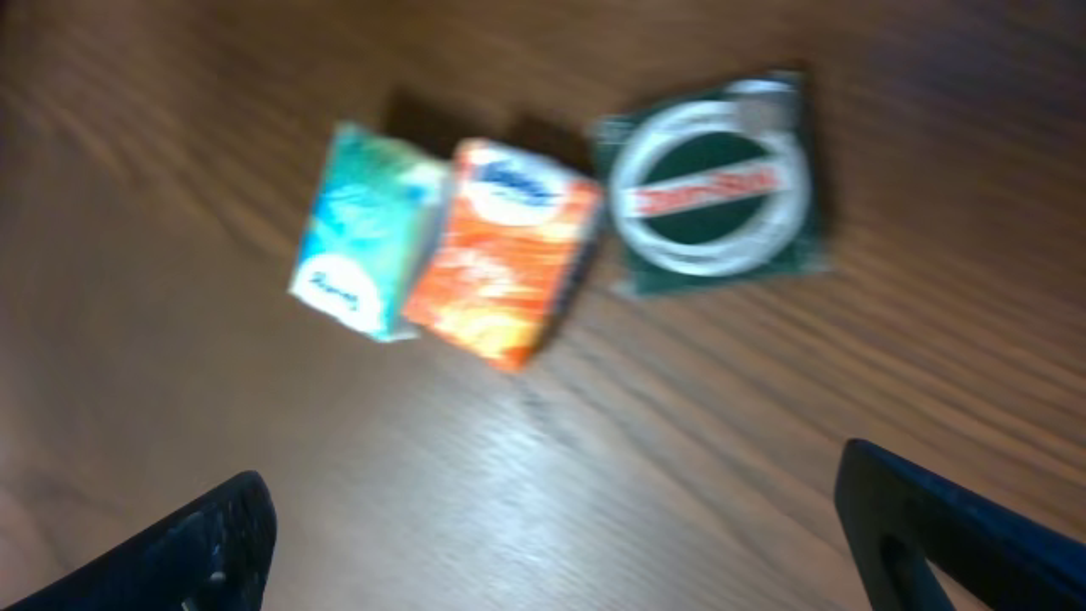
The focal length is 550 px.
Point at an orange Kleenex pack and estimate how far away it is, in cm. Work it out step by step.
Pixel: (484, 299)
Edges: (451, 339), (542, 157)
Size in the image = sqrt((542 - 451)**2 + (339 - 157)**2) = 203 px
Real size ~ 7.2 cm
Depth = focal length * real size / size in the image = 550 * 7.2 / 203 = 19.5 cm
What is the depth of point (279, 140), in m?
0.255
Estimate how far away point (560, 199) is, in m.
0.186
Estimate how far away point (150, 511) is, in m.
0.308
